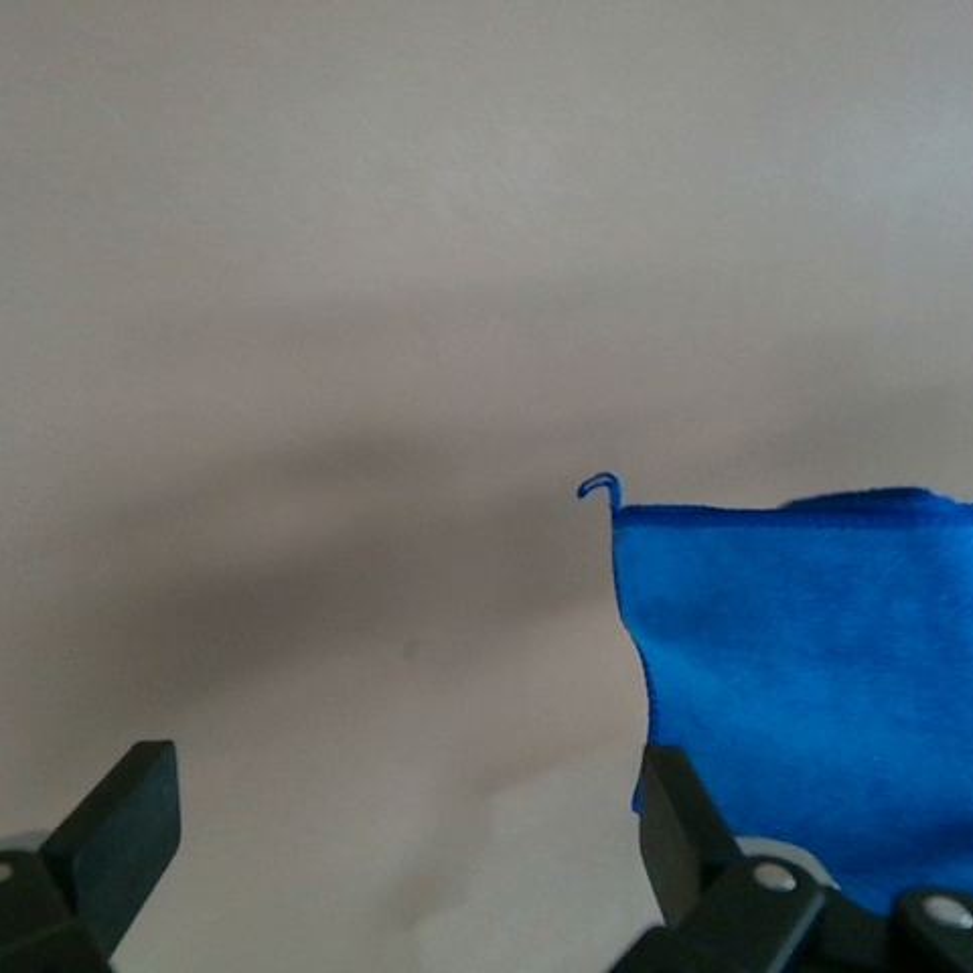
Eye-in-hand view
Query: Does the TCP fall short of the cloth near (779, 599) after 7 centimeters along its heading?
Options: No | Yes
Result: Yes
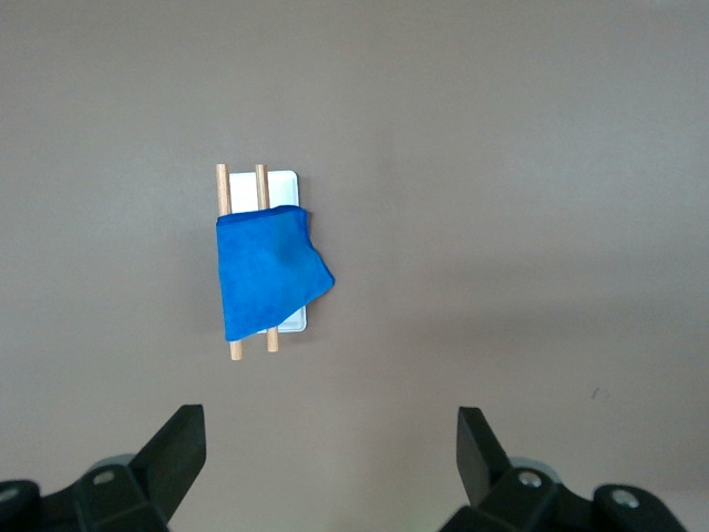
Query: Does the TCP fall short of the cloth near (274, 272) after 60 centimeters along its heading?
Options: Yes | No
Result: No
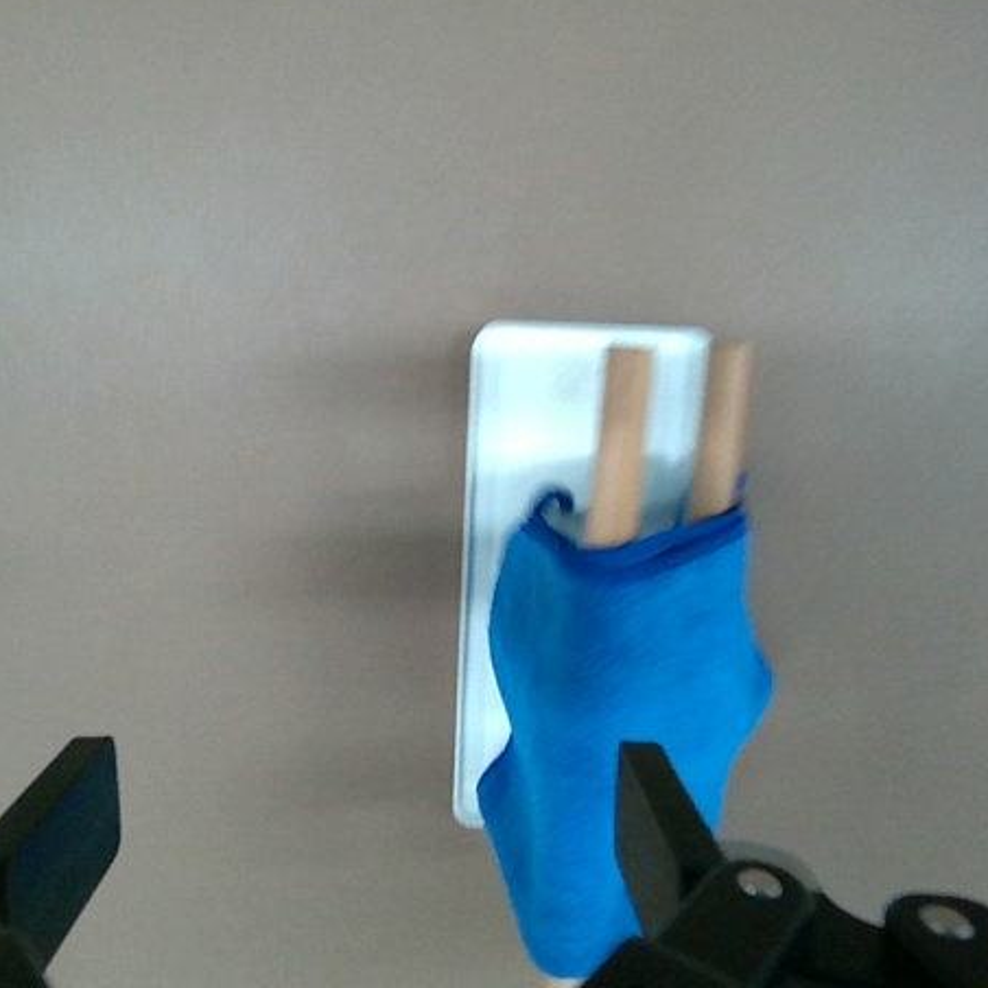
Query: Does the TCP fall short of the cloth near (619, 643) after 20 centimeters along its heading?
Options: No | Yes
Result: No
